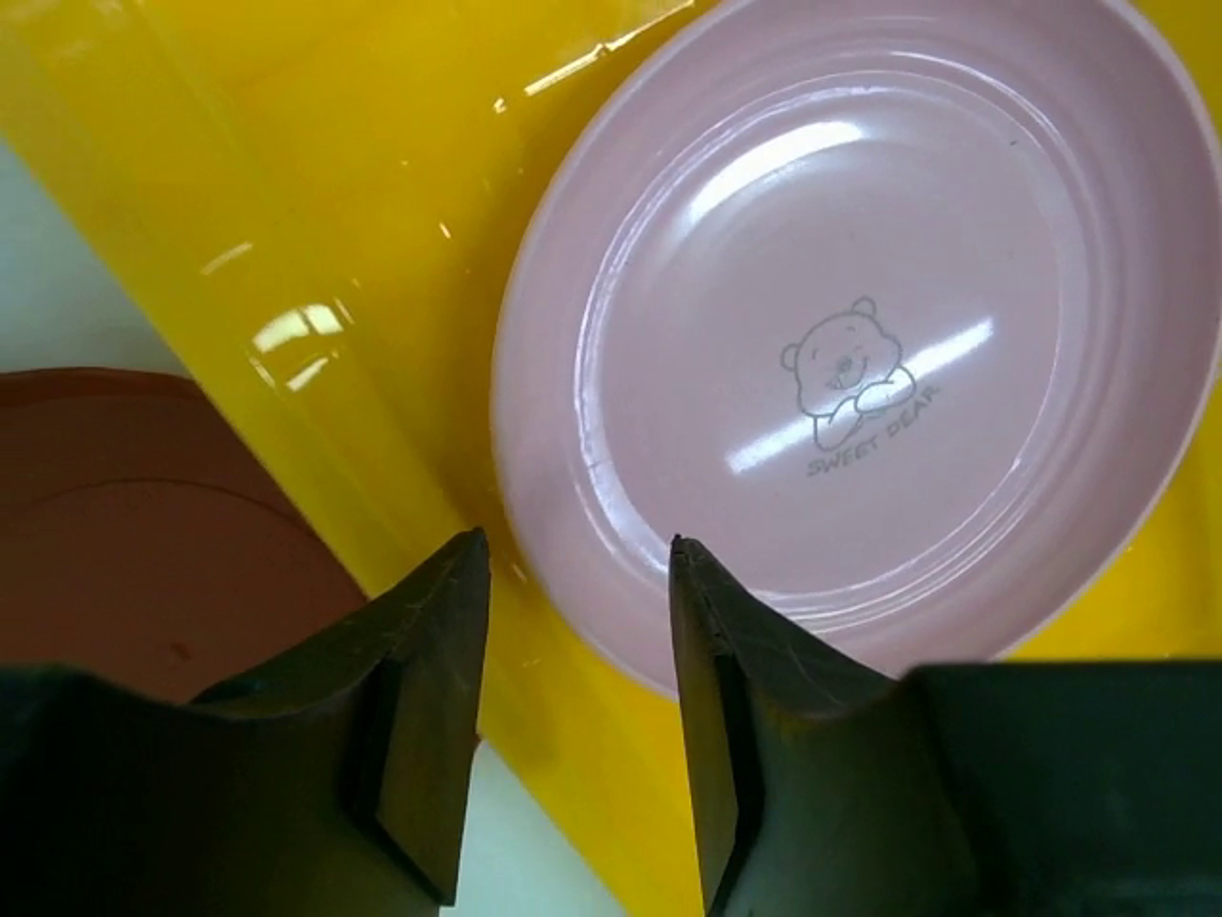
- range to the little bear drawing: 20.1cm
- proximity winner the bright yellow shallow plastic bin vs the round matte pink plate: the bright yellow shallow plastic bin
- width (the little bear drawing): 3.2cm
